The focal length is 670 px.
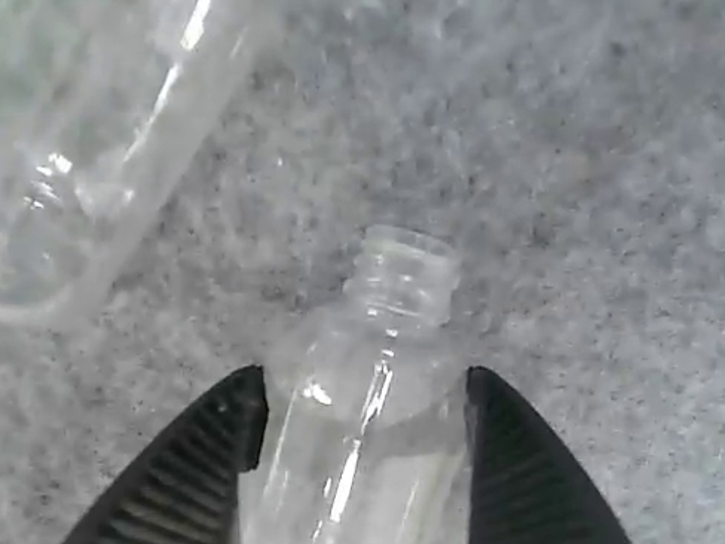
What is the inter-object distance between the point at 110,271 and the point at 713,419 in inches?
5.49

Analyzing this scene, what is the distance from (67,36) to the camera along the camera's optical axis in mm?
123

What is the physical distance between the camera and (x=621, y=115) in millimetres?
131

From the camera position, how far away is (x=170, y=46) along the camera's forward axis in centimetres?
12.4

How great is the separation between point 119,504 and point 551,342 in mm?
94

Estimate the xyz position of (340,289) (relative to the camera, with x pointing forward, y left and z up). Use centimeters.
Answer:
(14.0, 0.5, -0.4)

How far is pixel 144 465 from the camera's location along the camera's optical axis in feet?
0.331

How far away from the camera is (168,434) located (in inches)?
4.28

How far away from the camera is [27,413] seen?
14.7 cm

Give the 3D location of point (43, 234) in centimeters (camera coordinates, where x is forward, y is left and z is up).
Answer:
(13.4, 6.2, 0.7)

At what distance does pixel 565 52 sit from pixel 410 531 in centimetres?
10.8

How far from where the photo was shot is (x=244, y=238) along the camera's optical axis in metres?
0.136

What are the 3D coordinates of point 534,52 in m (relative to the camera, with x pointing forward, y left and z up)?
(0.127, -0.033, 0.042)

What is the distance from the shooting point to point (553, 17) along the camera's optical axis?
0.409ft

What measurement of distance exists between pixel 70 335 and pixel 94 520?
0.061 meters

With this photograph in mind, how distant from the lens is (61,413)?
0.483 feet

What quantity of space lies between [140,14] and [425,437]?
10.0 cm

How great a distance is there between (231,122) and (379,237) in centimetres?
3.6
